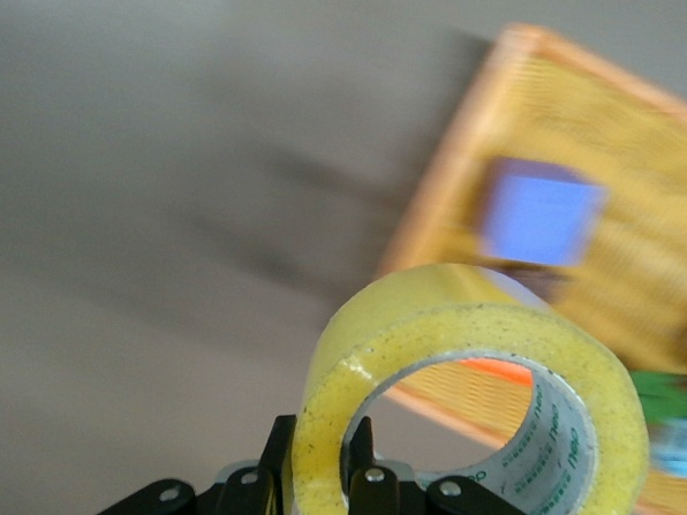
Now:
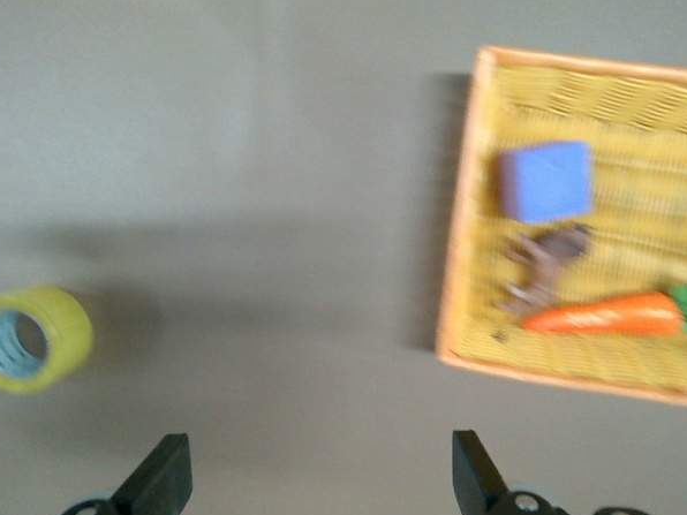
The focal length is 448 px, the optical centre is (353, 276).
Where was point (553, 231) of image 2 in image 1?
[527, 266]
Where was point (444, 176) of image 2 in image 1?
[430, 163]
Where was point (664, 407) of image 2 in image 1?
hidden
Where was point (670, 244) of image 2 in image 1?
[643, 319]
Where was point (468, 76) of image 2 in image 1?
[500, 51]
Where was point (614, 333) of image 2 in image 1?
hidden
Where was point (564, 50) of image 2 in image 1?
[625, 57]
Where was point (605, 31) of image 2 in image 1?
[683, 51]
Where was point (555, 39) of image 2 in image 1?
[619, 40]
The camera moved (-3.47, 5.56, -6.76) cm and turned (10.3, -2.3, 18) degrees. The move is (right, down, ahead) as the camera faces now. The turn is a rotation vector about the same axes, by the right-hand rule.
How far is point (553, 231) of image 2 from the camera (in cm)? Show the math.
In image 1: (527, 266)
Lens distortion: small
Corrected for the turn = (527, 266) rotated by (-10.3, 2.3, -18) degrees = (549, 289)
Shift in y = 289 - 231 = 58 px
Pixels from centre = 289 - 276 = 13 px
Depth = (focal length * move down - pixels from centre * move ahead) / shift = (448 * 5.56 - 13 * (-6.76)) / 58 = (2490.88 - (-87.88)) / 58 = 2578.76 / 58 = 44.5 cm
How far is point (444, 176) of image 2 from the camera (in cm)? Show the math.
In image 1: (430, 163)
Lens distortion: small
Corrected for the turn = (430, 163) rotated by (-10.3, 2.3, -18) degrees = (420, 224)
Shift in y = 224 - 176 = 48 px
Pixels from centre = 224 - 276 = -52 px
Depth = (focal length * move down - pixels from centre * move ahead) / shift = (448 * 5.56 - (-52) * (-6.76)) / 48 = (2490.88 - 351.52) / 48 = 2139.36 / 48 = 44.6 cm
